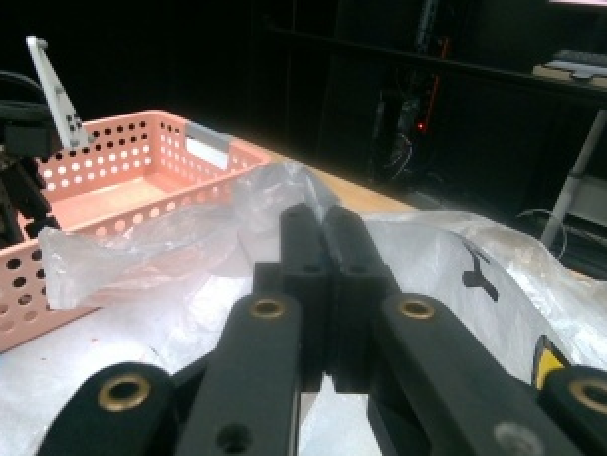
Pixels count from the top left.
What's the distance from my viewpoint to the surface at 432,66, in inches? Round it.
~42 inches
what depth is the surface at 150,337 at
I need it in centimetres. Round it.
~31 centimetres
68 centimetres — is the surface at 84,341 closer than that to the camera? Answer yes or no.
yes
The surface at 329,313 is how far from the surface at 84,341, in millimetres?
~279 millimetres
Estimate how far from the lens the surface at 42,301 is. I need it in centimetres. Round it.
~29 centimetres
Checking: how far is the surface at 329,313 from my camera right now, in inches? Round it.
~3 inches
